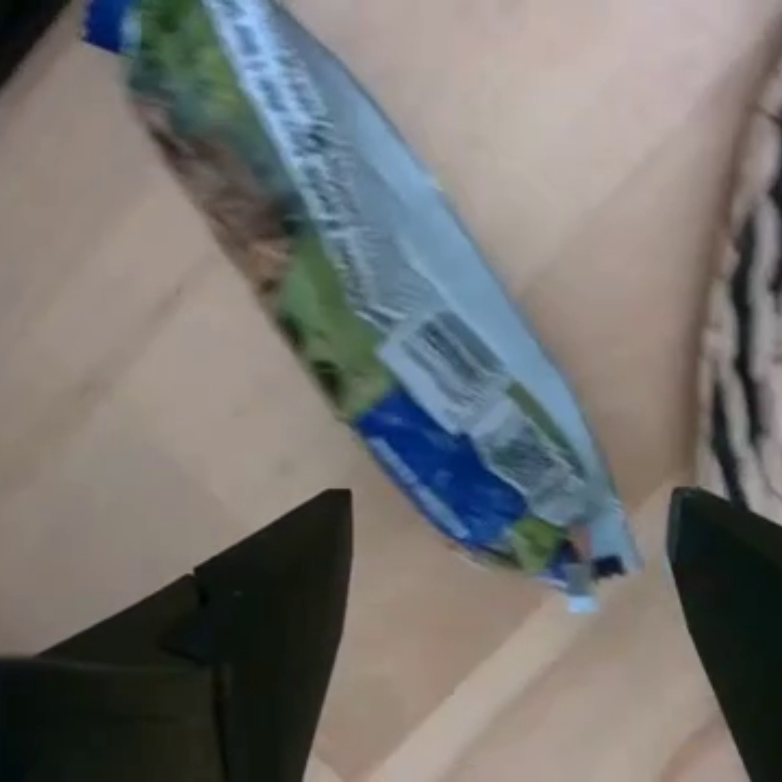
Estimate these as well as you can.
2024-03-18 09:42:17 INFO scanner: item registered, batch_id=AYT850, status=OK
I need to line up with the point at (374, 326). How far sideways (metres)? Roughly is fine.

Should be 0.02 metres to the left.

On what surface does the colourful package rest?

A light wooden surface

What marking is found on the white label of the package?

A barcode

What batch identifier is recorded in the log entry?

The recorded batch identifier is AYT850.

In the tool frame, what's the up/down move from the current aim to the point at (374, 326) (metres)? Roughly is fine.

Around 0.03 metres up, I think.

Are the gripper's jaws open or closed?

Open

